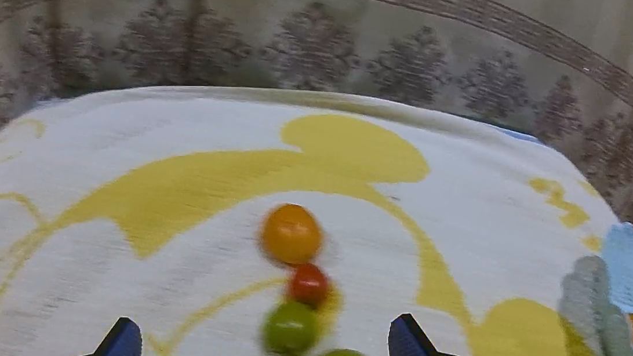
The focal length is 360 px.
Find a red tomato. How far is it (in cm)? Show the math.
Position in the image: (308, 283)
Edges: (290, 279), (328, 290)
Size in pixels = √((328 − 290)² + (290 − 279)²) = 40 px
Real size ≈ 2.3 cm
Depth = focal length × real size / size in pixels = 360 × 2.3 / 40 = 20.7 cm
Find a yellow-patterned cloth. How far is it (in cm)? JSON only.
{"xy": [163, 189], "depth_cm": 26.6}
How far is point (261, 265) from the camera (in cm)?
23.1
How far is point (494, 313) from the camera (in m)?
0.211
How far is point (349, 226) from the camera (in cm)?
26.3
